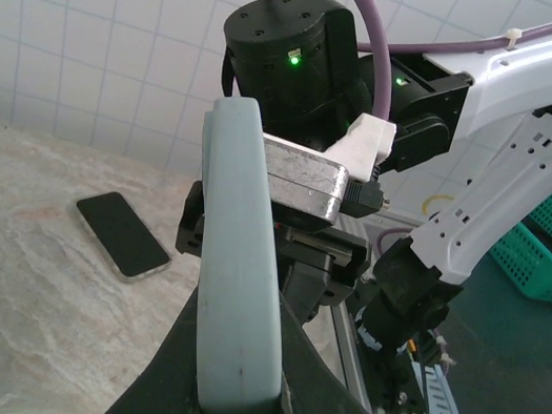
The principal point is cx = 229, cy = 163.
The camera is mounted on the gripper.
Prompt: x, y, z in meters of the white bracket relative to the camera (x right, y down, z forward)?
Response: (0.058, -0.012, 0.170)

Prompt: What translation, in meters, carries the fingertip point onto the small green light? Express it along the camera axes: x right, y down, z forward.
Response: (0.033, -0.088, 0.124)

